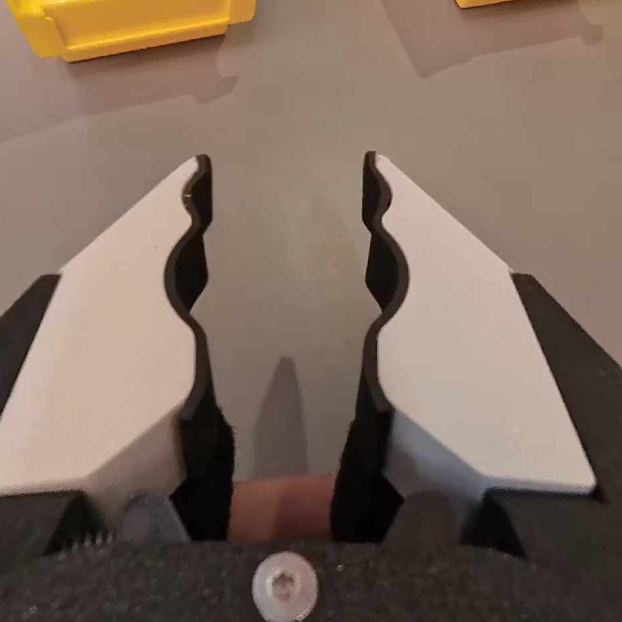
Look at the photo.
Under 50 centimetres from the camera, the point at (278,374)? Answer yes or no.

Yes.

